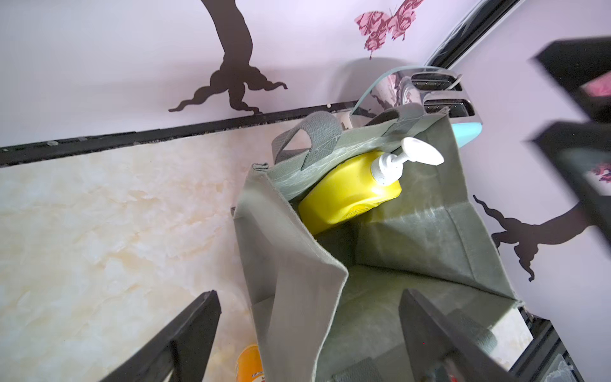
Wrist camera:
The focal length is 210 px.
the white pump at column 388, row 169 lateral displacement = right: 3.9 in
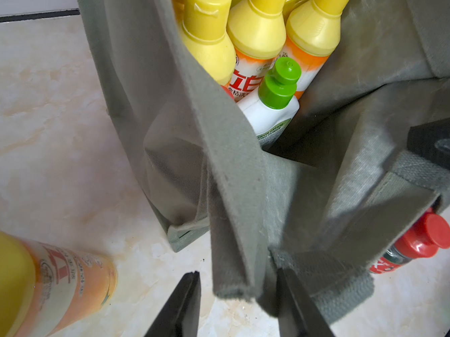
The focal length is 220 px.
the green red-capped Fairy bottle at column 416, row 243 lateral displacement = right: 4.8 in
